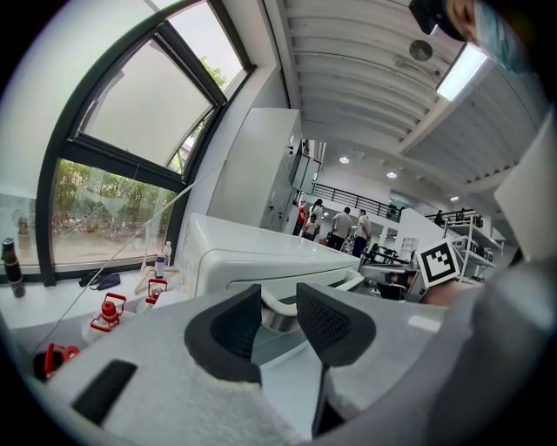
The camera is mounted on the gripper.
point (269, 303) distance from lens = 0.1 meters
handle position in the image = (274, 304)
